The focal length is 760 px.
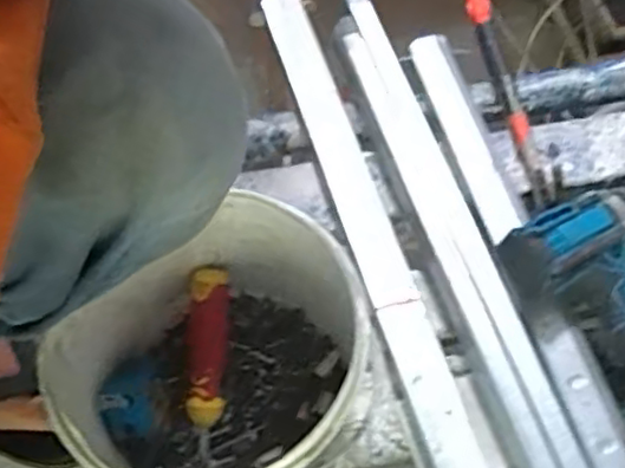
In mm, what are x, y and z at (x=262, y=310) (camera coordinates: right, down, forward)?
(-39, 61, 611)

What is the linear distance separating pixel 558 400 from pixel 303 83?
14.34 inches

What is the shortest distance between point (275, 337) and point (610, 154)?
0.360 meters

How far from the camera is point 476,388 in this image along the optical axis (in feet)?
1.932

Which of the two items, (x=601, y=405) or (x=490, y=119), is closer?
(x=601, y=405)

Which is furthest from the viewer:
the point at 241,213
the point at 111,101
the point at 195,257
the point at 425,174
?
the point at 425,174

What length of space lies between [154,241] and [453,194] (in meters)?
0.397

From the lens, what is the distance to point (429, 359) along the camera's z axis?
589 mm

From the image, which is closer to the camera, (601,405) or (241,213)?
(241,213)

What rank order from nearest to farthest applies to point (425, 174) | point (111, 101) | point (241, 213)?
point (111, 101) → point (241, 213) → point (425, 174)

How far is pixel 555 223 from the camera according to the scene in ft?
1.904

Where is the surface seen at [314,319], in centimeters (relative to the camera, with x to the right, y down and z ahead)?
(0.2, 6.8, 60.0)

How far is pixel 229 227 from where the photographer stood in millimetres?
510

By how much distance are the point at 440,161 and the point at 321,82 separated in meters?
0.139

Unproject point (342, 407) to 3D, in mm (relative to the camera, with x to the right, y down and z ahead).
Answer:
(16, 94, 410)

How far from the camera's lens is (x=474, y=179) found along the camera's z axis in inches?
26.41

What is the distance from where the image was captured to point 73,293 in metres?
0.295

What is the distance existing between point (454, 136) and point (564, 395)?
260mm

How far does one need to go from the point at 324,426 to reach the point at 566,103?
0.482 m

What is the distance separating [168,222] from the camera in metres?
0.286

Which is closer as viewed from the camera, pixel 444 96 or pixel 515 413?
pixel 515 413

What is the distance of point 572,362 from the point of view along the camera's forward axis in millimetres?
584

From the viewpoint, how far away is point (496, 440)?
575 mm
